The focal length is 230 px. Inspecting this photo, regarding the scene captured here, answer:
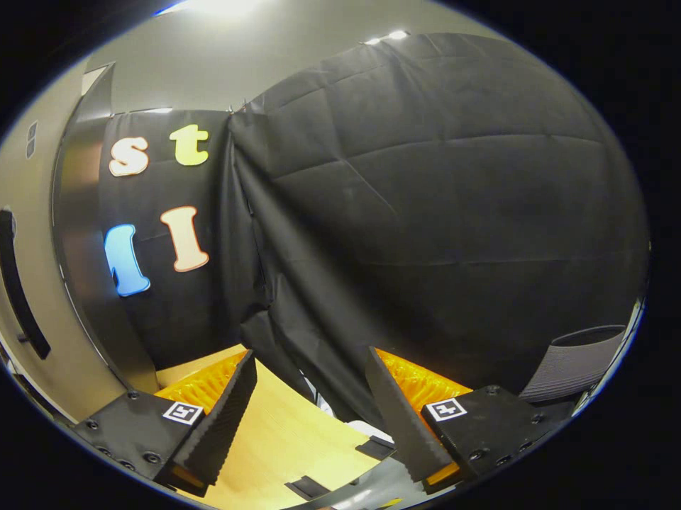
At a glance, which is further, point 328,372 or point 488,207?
point 328,372

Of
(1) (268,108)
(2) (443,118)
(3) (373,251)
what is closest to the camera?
(2) (443,118)

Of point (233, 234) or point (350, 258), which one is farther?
point (233, 234)

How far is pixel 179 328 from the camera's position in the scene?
74.4cm

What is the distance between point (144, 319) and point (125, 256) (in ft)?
0.988

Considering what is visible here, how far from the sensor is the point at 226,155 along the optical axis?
961mm

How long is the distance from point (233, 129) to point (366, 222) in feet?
3.119

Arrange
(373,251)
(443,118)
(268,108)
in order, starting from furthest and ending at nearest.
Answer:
(268,108) > (373,251) > (443,118)

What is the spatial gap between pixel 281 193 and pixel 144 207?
0.595 meters

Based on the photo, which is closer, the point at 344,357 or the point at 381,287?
the point at 381,287

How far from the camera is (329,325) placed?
78.9cm

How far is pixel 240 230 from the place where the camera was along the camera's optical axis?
95.8 cm

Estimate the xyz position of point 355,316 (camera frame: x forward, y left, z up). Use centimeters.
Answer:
(74.0, -5.3, -23.4)

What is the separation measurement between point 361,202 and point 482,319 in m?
0.492

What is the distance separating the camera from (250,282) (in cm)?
98.1

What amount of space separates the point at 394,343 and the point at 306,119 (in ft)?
3.016

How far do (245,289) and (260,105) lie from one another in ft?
3.354

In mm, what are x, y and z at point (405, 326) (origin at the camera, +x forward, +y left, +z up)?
(640, -203, -244)

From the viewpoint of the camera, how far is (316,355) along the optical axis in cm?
87.2

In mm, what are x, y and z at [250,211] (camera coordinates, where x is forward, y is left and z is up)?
(981, 417, 235)

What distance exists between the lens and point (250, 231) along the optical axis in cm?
98.0

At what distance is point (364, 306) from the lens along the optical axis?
0.723 meters

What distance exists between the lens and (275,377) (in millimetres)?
584
